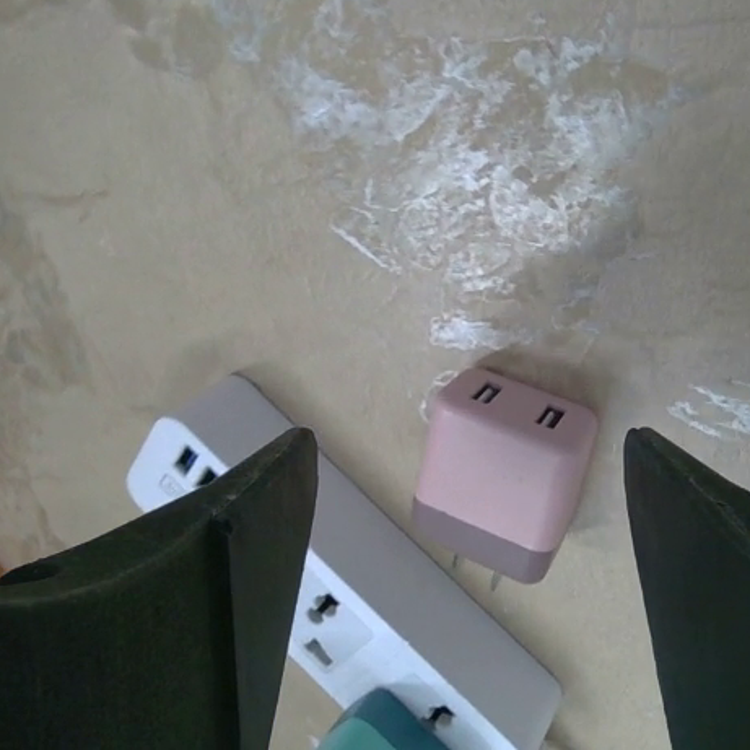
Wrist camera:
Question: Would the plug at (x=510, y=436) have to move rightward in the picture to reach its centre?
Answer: no

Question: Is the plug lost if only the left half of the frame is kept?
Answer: yes

